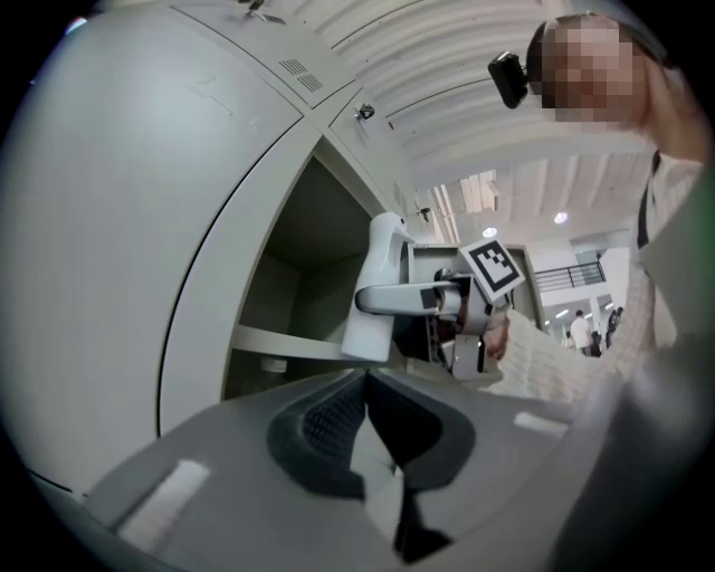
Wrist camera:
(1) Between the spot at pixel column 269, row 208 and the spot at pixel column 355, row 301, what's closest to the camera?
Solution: spot at pixel column 269, row 208
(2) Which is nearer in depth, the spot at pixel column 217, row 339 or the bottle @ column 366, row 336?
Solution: spot at pixel column 217, row 339
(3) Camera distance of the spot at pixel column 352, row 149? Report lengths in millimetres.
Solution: 199
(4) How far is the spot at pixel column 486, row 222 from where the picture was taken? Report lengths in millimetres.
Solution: 3510
